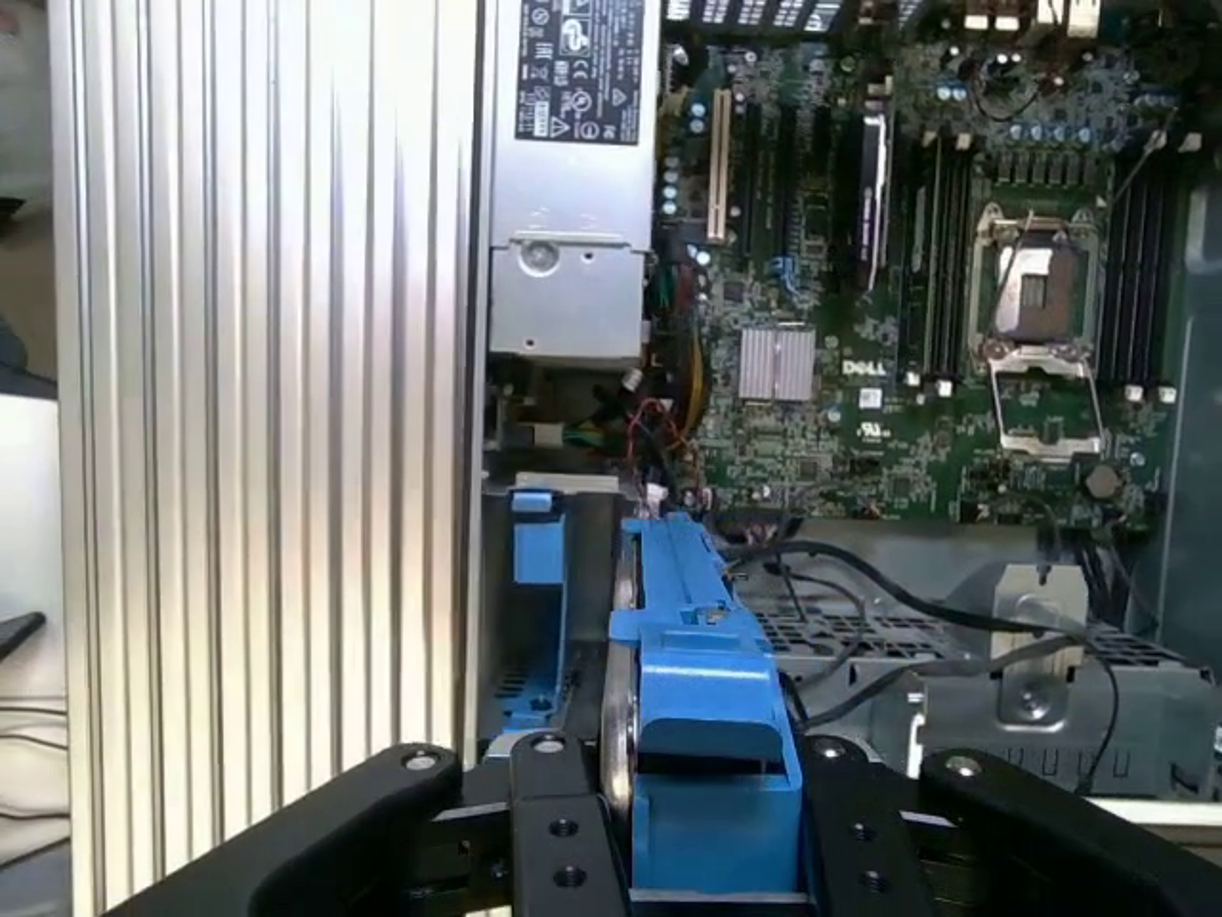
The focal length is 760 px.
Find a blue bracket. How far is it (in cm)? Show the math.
Position in the image: (718, 772)
Opposite edges: (640, 712), (783, 698)
Size in pixels = √((783 - 640)² + (712 - 698)²) = 144 px
Actual size ≈ 2.1 cm
Depth = focal length · actual size / size in pixels = 760 · 2.1 / 144 = 11.1 cm
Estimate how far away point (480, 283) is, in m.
0.311
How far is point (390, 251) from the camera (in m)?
0.487
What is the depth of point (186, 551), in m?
0.499
